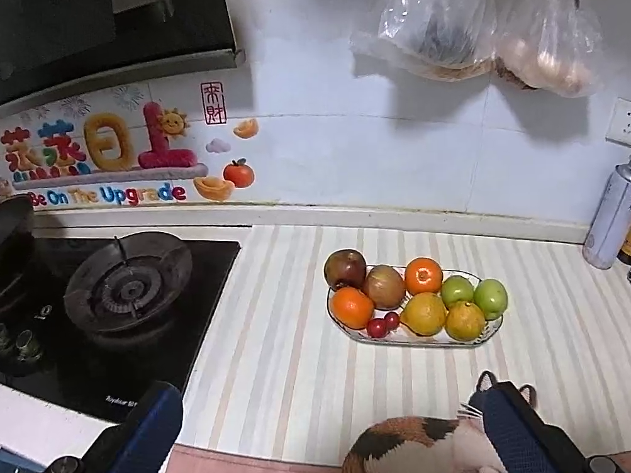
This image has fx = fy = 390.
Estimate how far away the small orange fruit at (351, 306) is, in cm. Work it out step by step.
Real size ~ 6.2 cm
Edges: (334, 294), (369, 320)
Size in the image = sqrt((369 - 334)**2 + (320 - 294)**2) = 44 px
Depth = focal length * real size / size in the image = 390 * 6.2 / 44 = 55.0 cm
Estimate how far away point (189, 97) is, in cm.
61.4
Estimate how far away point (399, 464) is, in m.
0.430
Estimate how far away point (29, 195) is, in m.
0.780
